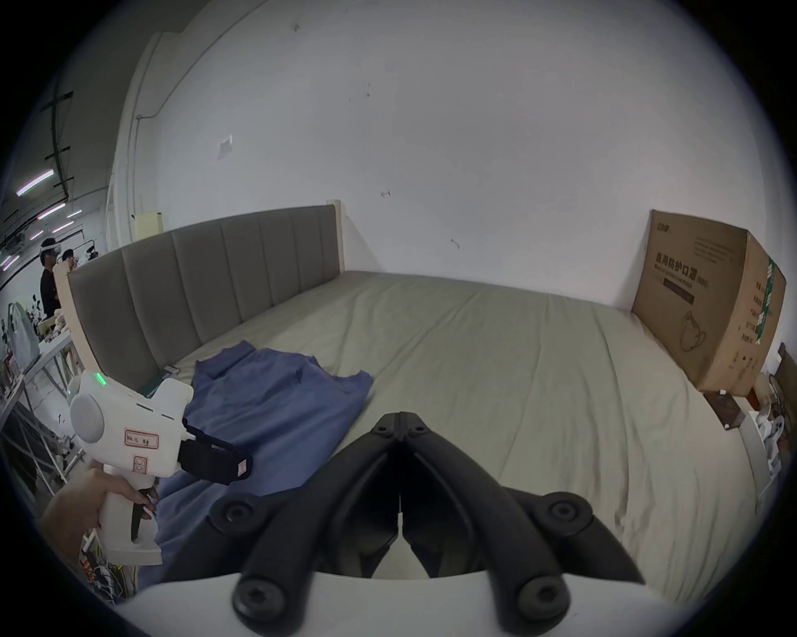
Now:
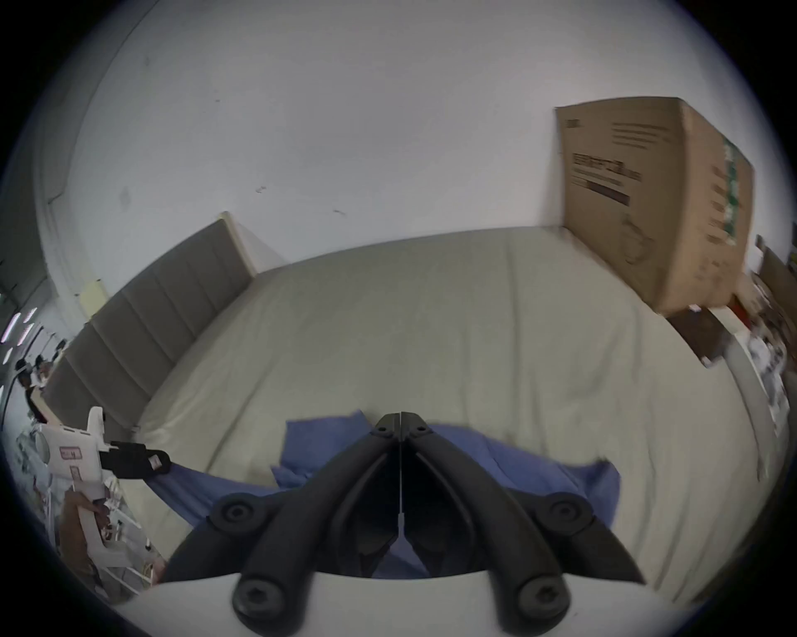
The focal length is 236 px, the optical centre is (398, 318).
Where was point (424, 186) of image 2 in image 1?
[536, 245]
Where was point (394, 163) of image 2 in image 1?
[518, 217]
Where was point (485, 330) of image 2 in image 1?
[596, 376]
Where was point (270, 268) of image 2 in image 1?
[361, 269]
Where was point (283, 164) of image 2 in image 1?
[417, 178]
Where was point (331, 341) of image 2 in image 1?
[468, 354]
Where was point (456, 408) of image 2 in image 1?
[590, 426]
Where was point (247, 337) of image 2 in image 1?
[355, 324]
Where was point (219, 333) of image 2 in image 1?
[311, 310]
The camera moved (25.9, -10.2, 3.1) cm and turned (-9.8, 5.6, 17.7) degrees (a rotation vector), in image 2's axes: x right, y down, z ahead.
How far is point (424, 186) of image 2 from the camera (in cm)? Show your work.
In image 1: (536, 245)
Lens distortion: too large to triangulate
Depth ≈ 79.6 cm
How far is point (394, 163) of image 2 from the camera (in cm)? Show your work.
In image 1: (518, 217)
Lens distortion: too large to triangulate
Depth ≈ 75.2 cm
